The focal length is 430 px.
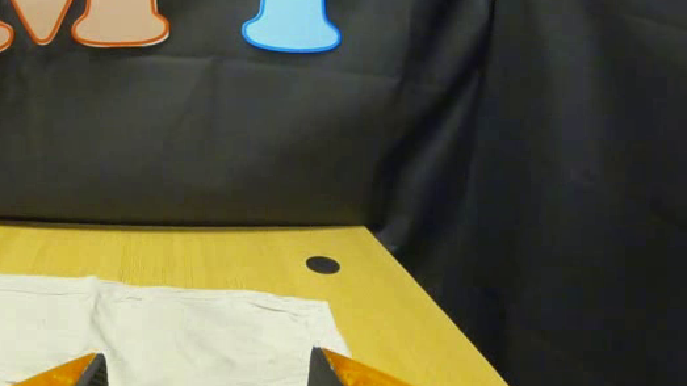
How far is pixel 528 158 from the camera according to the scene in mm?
724

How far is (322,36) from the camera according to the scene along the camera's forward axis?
1.957 feet

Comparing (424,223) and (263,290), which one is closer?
(263,290)

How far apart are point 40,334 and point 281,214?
0.439 meters

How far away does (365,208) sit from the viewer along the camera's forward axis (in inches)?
30.24

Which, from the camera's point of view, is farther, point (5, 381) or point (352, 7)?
point (352, 7)

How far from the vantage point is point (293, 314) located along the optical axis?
48.3 centimetres

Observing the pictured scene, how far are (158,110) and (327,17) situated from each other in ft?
0.989

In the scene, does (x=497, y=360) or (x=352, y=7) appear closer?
(x=352, y=7)

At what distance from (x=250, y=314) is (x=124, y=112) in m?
0.349

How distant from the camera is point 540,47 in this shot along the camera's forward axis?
26.61 inches

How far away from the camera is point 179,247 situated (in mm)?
569

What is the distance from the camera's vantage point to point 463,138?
2.578 feet

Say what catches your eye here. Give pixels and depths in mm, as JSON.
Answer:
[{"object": "booth wall", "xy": [547, 93], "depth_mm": 682}]

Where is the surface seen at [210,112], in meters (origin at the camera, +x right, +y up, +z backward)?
(-0.184, 0.131, -0.563)

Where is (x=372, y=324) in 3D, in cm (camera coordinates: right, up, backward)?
(4.4, -18.2, -50.0)

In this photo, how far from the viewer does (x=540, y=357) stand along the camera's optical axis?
703 millimetres

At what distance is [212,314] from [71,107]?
366 mm
